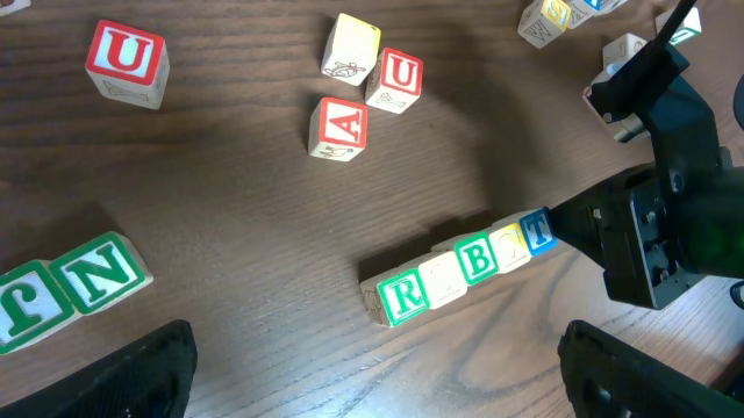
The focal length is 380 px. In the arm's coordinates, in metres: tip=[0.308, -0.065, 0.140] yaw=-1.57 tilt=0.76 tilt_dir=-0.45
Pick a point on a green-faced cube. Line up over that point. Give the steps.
Green-faced cube: at (101, 272)
Going straight down, the gripper lands at: (277, 312)
Gap right in the picture ≈ -0.087 m
Gap up in the picture ≈ 0.019 m
Picture right, in the arm's axes = (cos(yaw), sin(yaw)) = (cos(-1.57), sin(-1.57)) = (0.001, -1.000)
Picture up, in the arm's axes = (-sin(yaw), cos(yaw)) = (1.000, 0.001)
Move = gap right × picture right + gap up × picture up = -0.087 × (0.001, -1.000) + 0.019 × (1.000, 0.001) = (0.019, 0.087) m
Target = tip + move = (0.308, -0.065) + (0.019, 0.087) = (0.327, 0.022) m
Length of the move = √(0.019² + 0.087²) = 0.089 m
Already lined up (within 0.02 m)? 0.089 ≥ 0.02, so no
